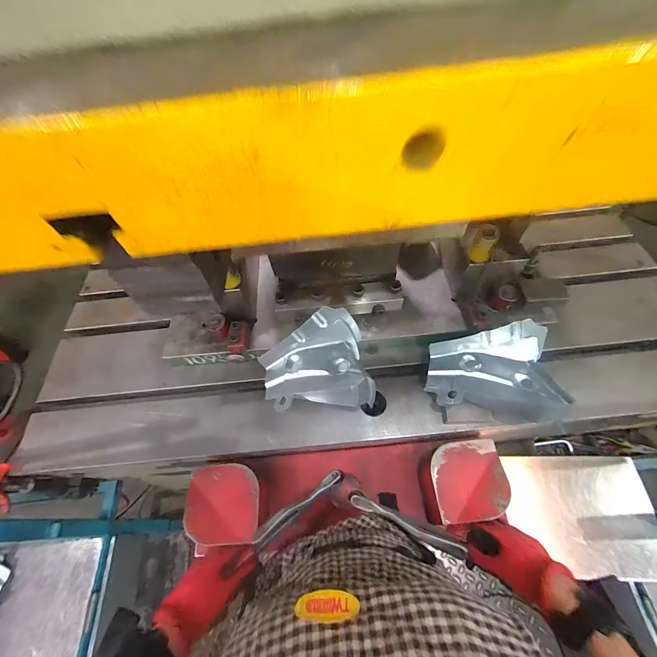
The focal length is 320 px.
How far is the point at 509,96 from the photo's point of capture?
0.158m

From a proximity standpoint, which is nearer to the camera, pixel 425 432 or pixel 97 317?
pixel 425 432

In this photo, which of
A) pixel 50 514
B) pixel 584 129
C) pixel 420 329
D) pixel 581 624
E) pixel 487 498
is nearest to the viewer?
pixel 584 129

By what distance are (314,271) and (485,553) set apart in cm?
52.6

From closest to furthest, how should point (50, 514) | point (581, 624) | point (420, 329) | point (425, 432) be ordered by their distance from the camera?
point (581, 624) < point (425, 432) < point (420, 329) < point (50, 514)

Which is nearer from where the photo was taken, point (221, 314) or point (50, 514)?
point (221, 314)

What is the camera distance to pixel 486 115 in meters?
0.164

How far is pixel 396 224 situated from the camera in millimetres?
222

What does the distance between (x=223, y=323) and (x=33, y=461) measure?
0.424 m

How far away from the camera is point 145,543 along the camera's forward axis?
3.877 ft

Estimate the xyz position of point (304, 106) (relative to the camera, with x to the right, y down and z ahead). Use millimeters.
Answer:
(-12, -108, 153)

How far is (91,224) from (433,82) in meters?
0.220

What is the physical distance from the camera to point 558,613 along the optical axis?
13.39 inches

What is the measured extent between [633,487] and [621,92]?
88.1 cm

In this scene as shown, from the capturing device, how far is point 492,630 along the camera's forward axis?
0.219m

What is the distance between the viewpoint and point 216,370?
66.5 centimetres

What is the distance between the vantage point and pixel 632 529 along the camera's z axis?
653 mm

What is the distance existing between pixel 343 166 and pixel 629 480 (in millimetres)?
943

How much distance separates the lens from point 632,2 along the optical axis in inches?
7.59

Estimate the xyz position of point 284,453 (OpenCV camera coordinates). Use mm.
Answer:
(-84, 238, 599)

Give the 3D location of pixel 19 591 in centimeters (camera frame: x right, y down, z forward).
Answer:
(-74.1, 63.0, 75.7)

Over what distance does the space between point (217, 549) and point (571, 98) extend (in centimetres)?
60.9
